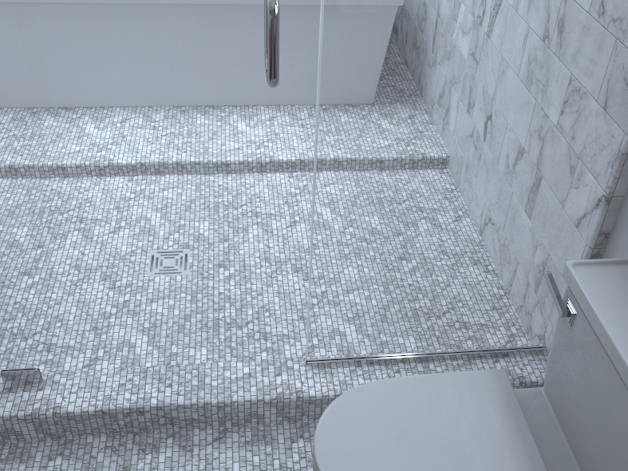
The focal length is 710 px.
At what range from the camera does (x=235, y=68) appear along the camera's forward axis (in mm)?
4337

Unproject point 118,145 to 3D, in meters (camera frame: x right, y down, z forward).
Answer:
(-1.09, -0.50, 3.98)

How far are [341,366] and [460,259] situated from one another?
7.51 ft

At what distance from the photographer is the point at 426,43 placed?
4789mm

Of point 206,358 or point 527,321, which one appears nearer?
point 206,358

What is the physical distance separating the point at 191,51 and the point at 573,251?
2518mm

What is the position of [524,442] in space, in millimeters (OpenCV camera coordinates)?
(419, 412, 1393)

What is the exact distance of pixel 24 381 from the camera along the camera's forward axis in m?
1.91

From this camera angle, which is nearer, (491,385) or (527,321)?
(491,385)

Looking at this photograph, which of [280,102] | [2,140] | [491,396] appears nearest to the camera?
[491,396]

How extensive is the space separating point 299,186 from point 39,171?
1412 millimetres

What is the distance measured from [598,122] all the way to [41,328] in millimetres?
3091

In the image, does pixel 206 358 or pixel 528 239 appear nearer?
pixel 206 358

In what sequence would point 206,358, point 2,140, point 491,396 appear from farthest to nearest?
point 2,140, point 206,358, point 491,396

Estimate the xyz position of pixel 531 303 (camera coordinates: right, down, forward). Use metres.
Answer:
(1.29, 0.40, 4.14)

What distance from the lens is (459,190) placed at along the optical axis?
442 cm

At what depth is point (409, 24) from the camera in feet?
16.5

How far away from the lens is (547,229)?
4014 millimetres

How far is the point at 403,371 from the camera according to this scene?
78.5 inches

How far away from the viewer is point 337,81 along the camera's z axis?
178 inches

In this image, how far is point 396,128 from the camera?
452cm

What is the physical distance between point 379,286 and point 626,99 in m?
1.71

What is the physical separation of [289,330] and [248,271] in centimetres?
36
